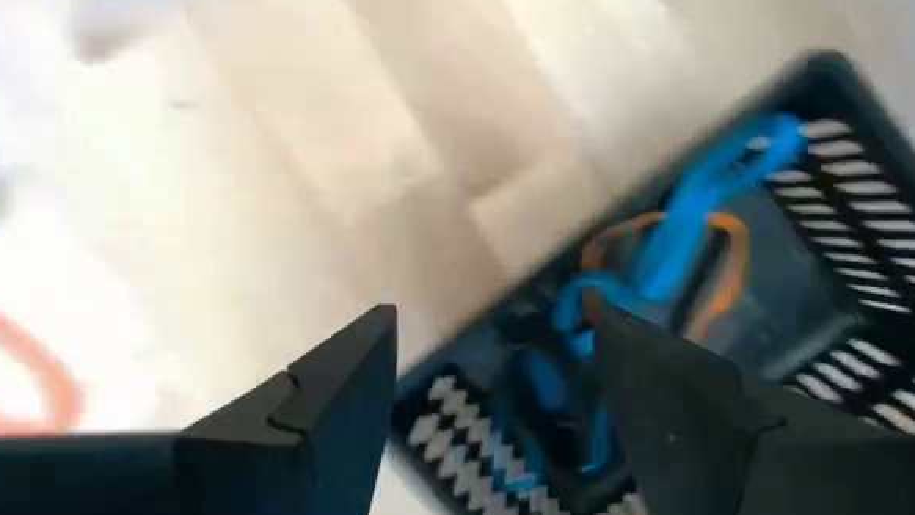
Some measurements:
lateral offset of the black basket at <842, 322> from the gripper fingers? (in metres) 0.13 m right
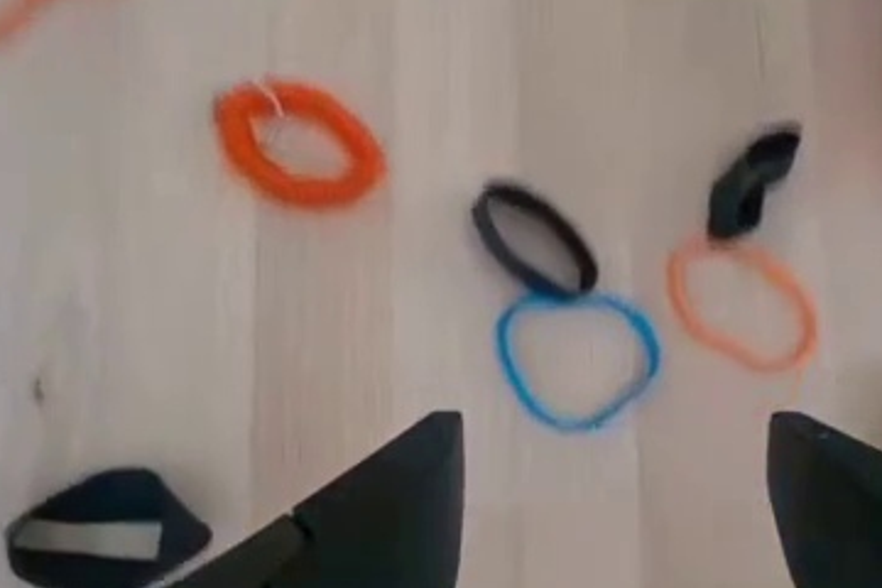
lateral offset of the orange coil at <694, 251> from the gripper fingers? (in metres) 0.05 m right
